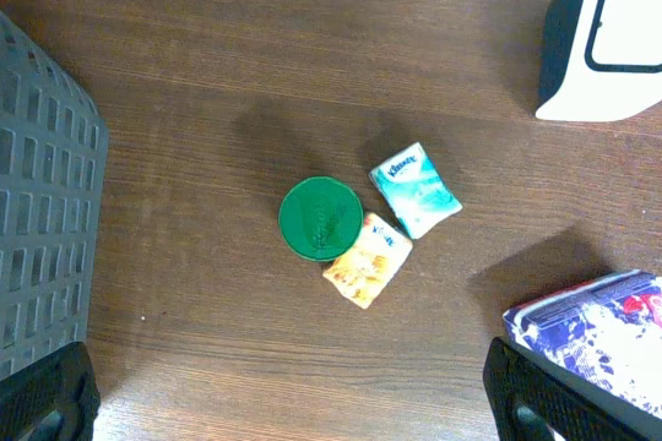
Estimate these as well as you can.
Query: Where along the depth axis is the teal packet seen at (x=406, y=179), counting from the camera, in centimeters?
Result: ~36.1 centimeters
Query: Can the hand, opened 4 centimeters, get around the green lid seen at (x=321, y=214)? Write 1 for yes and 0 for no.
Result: 0
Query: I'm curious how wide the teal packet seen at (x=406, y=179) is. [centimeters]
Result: ~5.0 centimeters
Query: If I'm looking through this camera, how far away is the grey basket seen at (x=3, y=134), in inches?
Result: ~9.4 inches
